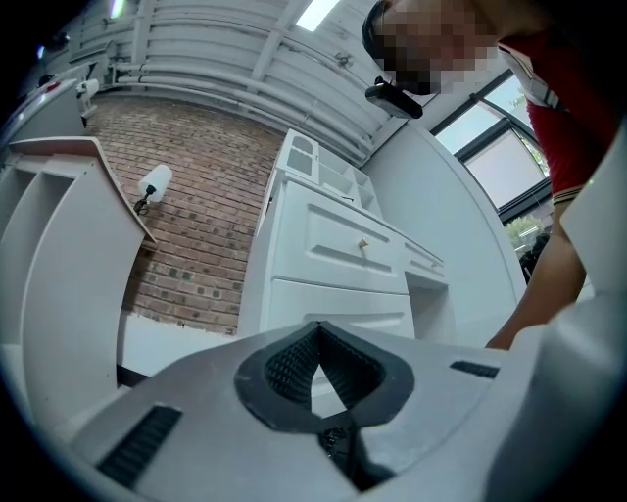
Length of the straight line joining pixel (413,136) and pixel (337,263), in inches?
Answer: 87.8 inches
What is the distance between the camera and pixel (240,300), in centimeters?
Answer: 73.5 centimeters
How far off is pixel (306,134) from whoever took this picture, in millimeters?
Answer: 1641 millimeters
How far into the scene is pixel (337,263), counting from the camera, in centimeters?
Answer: 28.7 centimeters
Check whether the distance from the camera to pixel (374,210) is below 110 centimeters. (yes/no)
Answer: No
